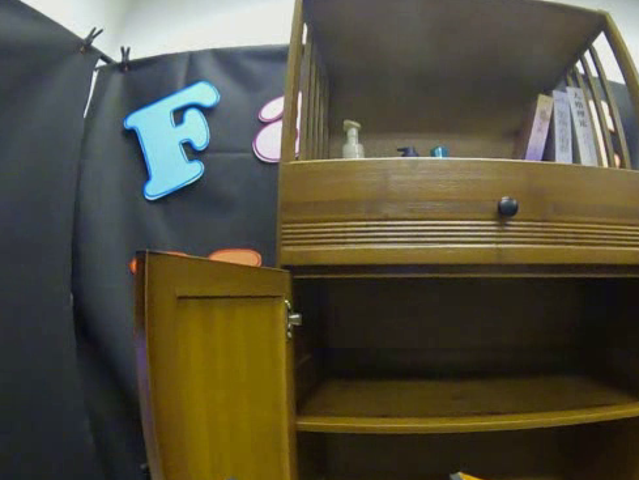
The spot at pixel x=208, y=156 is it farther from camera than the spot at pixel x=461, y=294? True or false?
True.

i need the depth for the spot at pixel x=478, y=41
Approx. 67.8 cm.

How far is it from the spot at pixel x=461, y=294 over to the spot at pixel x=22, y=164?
Approx. 99.1 cm.

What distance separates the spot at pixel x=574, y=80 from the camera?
Approx. 71.1 cm.

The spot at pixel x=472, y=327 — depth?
Approx. 74.3 cm.

